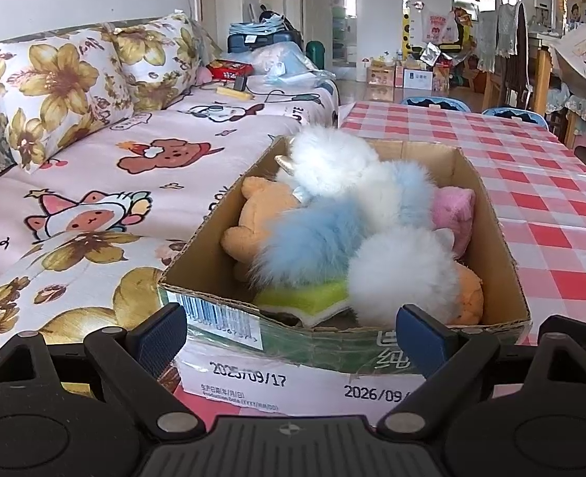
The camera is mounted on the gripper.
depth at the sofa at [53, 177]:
801 mm
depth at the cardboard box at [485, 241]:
263 mm
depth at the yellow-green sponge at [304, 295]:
231 mm
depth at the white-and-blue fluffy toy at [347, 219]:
246 mm
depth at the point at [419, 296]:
193 mm
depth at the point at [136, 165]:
913 mm
